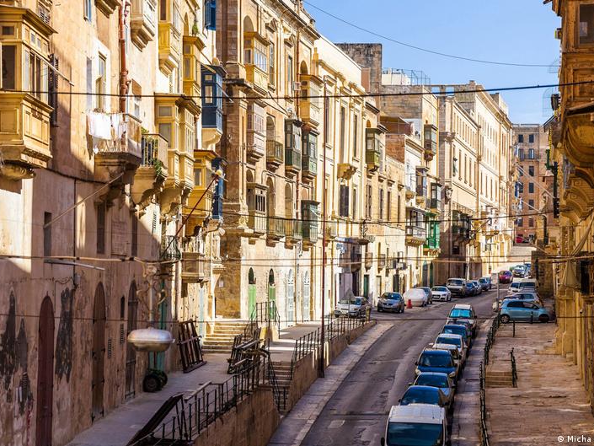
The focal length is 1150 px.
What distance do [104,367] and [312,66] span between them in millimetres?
36454

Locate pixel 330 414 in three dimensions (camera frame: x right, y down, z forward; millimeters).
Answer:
(1133, 6431, 38822)

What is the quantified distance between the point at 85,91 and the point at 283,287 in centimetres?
3201

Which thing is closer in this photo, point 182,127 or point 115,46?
point 115,46

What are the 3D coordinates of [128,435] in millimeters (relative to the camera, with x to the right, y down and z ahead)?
(-4133, 5208, 28282)

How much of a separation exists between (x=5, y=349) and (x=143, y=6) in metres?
15.1

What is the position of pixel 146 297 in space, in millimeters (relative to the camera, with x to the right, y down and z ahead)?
(-4810, 2364, 36777)

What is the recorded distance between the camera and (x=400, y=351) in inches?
2103

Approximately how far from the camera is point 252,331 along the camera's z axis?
45.9m

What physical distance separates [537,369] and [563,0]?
969 inches

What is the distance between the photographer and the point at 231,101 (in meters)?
51.5

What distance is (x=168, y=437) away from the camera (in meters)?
26.3

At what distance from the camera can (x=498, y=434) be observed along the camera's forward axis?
1245 inches

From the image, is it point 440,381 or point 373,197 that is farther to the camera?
point 373,197

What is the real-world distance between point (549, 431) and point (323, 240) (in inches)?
976

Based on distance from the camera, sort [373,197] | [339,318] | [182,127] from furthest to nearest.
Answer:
[373,197]
[339,318]
[182,127]

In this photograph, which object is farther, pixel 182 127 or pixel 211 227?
pixel 211 227

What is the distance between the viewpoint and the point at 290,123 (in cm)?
5984

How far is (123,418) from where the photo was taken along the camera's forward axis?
30996mm

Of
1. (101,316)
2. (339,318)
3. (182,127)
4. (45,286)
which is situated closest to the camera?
(45,286)

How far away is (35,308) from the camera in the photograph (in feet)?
82.3

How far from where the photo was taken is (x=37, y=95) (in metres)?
22.7

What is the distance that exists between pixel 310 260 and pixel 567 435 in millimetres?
34598
